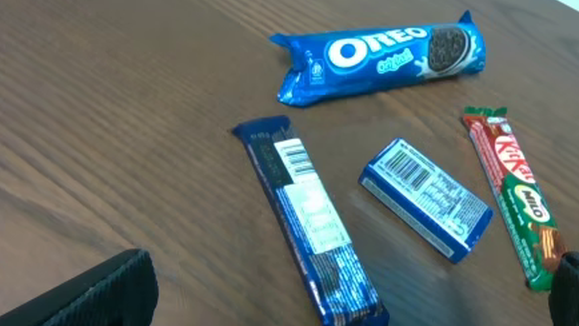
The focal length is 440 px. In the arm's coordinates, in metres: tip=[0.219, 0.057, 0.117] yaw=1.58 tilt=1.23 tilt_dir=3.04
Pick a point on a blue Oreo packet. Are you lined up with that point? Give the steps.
Blue Oreo packet: at (354, 62)
Where the gripper would land if it went straight down: below the picture
Error right in the picture ≈ 0.030 m
Error up in the picture ≈ 0.194 m
Picture right, in the arm's axes = (cos(yaw), sin(yaw)) = (cos(1.58), sin(1.58)) = (-0.009, 1.000)
Picture up, in the arm's axes = (-sin(yaw), cos(yaw)) = (-1.000, -0.009)
Move = error right * picture right + error up * picture up = 0.030 * (-0.009, 1.000) + 0.194 * (-1.000, -0.009) = (-0.194, 0.028) m
Goal = tip + move = (0.219, 0.057) + (-0.194, 0.028) = (0.025, 0.085) m
Length of the move = sqrt((-0.194)^2 + 0.028^2) = 0.196 m
Lined up (within 0.02 m)? 0.196 >= 0.02, so no
